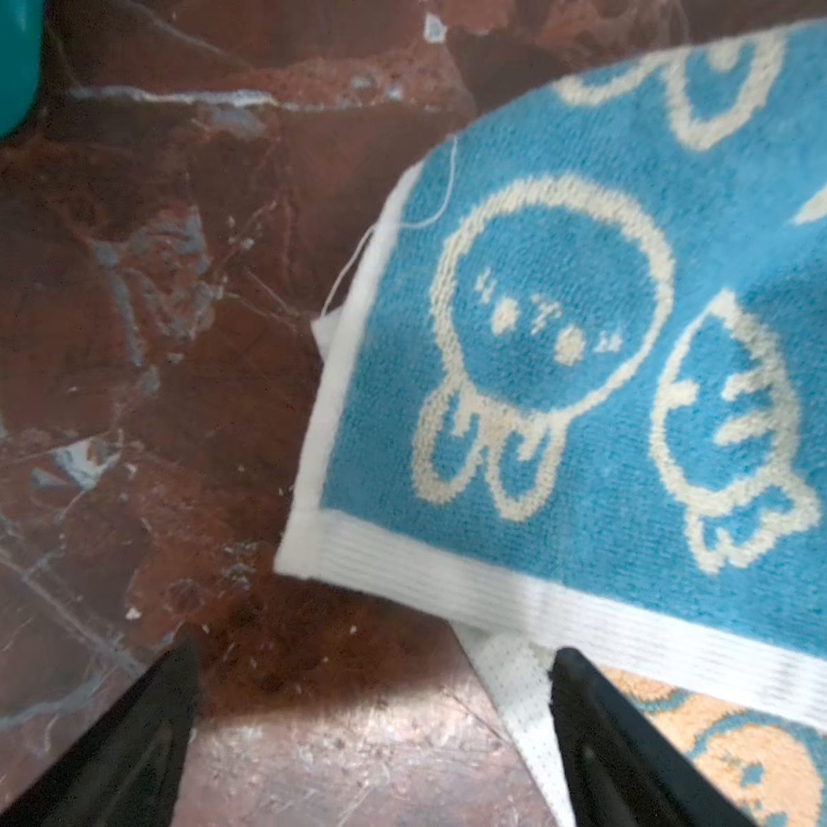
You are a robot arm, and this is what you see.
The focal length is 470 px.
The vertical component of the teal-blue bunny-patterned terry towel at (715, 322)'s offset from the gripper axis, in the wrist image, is 6.0 cm up.
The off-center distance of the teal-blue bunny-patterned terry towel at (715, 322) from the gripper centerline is 7.2 cm right.
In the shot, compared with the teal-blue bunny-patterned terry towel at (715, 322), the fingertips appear lower.
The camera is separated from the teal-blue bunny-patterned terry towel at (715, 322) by 9.6 cm.
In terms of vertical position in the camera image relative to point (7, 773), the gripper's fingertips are further up.
